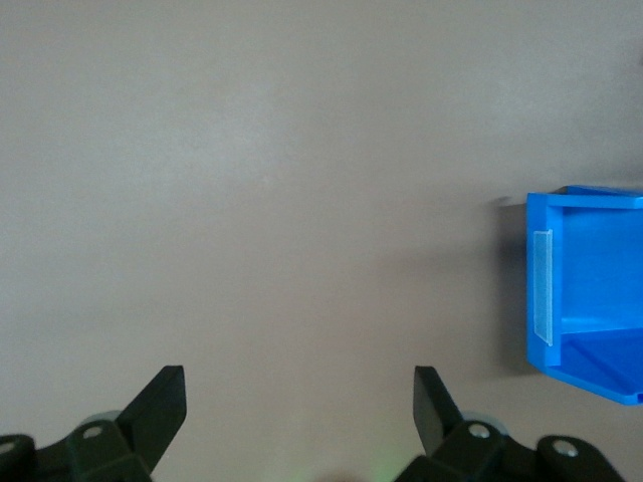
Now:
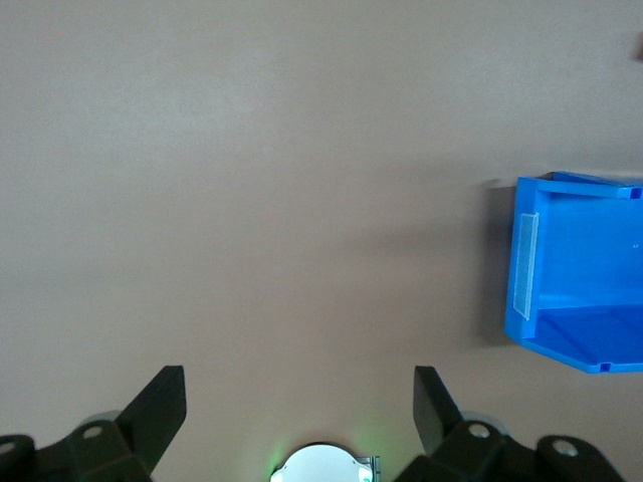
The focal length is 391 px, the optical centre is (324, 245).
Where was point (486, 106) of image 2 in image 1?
[489, 123]
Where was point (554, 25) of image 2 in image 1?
[552, 37]
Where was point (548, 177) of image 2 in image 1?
[560, 191]
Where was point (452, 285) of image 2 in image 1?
[467, 310]
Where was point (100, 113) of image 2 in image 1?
[107, 153]
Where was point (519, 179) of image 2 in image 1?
[529, 195]
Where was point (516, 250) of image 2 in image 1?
[533, 270]
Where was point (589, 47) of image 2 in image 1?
[592, 57]
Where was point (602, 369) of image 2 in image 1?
[639, 399]
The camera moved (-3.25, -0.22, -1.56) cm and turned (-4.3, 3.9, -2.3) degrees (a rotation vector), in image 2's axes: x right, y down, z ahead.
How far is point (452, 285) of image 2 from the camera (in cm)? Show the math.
In image 1: (467, 310)
Lens distortion: small
Corrected for the turn = (467, 310) rotated by (4.3, -3.9, 2.3) degrees = (434, 284)
Shift in x = 434 - 452 = -18 px
Pixels from centre = 434 - 324 = 110 px
Depth = (focal length × move right - pixels from centre × move ahead) / shift = (391 × (-3.25) - 110 × (-1.56)) / (-18) = (-1270.75 - (-171.6)) / (-18) = -1099.15 / (-18) = 61.1 cm
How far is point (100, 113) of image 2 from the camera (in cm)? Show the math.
In image 1: (107, 153)
Lens distortion: small
Corrected for the turn = (107, 153) rotated by (4.3, -3.9, 2.3) degrees = (70, 107)
Shift in x = 70 - 100 = -30 px
Pixels from centre = 70 - 324 = -254 px
Depth = (focal length × move right - pixels from centre × move ahead) / shift = (391 × (-3.25) - (-254) × (-1.56)) / (-30) = (-1270.75 - 396.24) / (-30) = -1666.99 / (-30) = 55.6 cm
